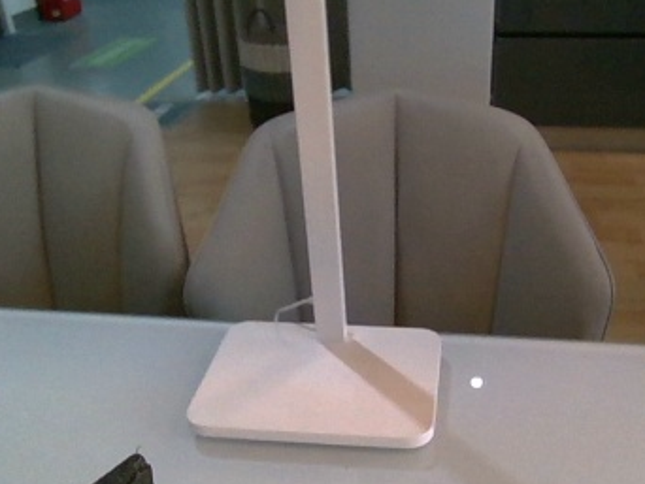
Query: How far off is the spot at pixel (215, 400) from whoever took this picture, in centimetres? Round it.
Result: The depth is 69 centimetres.
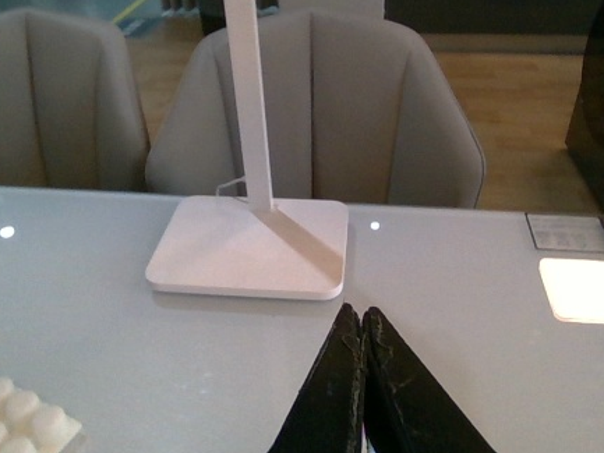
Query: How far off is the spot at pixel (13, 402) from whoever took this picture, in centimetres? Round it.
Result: The depth is 48 centimetres.
